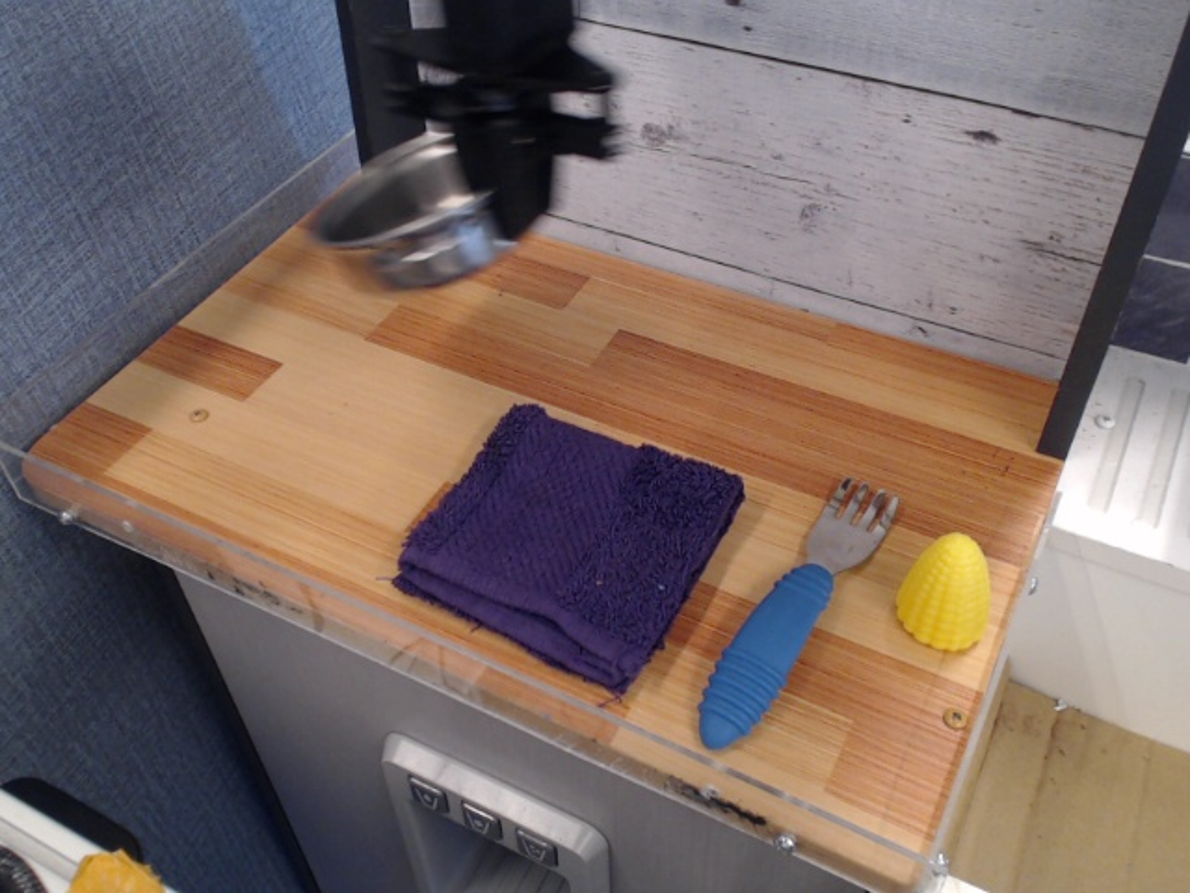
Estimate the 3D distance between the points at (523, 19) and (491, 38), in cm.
1.6
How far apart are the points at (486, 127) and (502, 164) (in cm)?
1.8
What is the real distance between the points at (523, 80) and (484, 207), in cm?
6.2
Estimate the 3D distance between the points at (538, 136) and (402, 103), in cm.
6.5
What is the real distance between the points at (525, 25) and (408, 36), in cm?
5.6
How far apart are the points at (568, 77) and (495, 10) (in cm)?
3.2
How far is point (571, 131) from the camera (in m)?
0.39
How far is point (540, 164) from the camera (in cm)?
42.8
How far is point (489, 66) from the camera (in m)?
0.39
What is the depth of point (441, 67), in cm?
40.1
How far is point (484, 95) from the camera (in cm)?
41.9
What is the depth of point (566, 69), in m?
0.39
